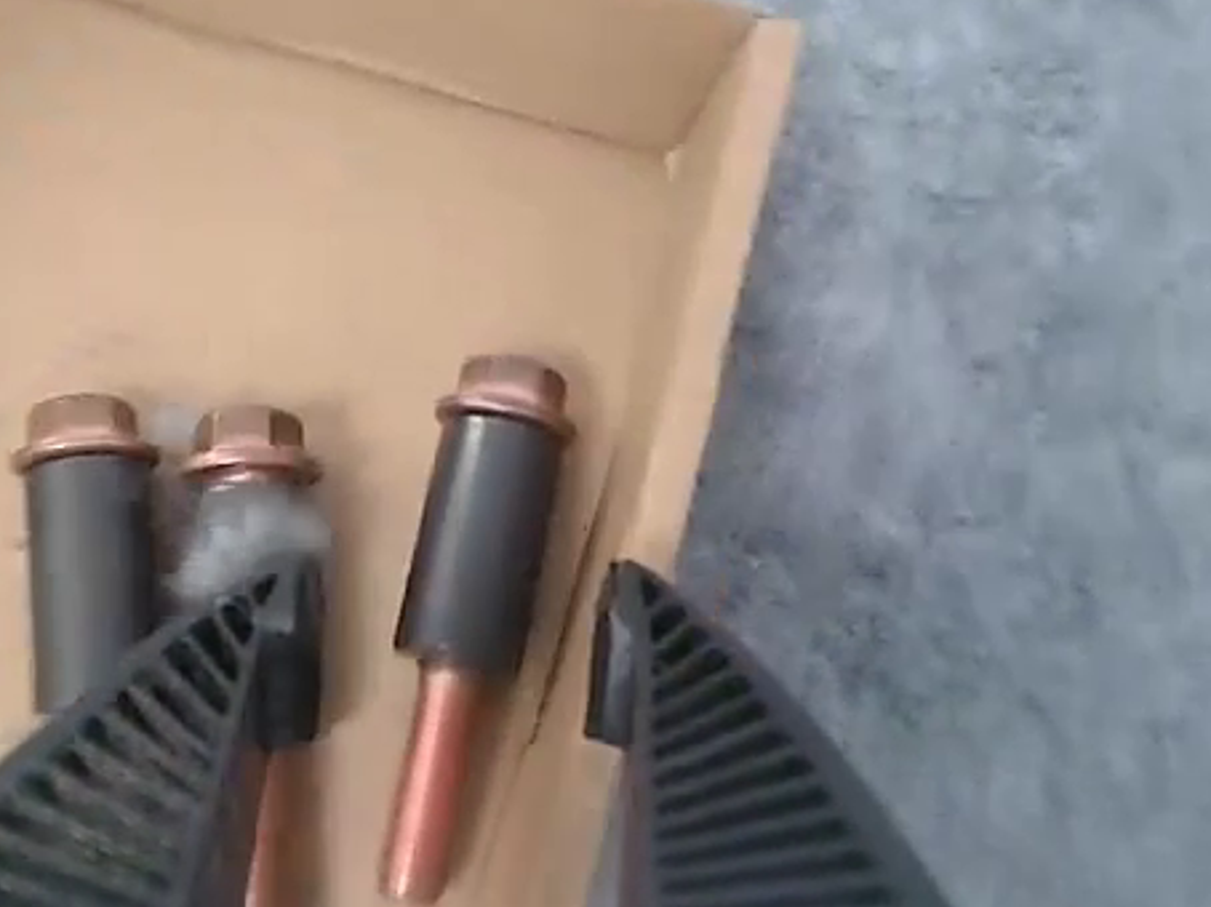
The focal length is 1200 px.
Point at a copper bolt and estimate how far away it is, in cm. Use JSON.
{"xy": [449, 694], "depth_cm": 16.6}
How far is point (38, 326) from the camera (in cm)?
19.6
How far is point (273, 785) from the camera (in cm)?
17.0
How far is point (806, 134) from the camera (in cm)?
20.6
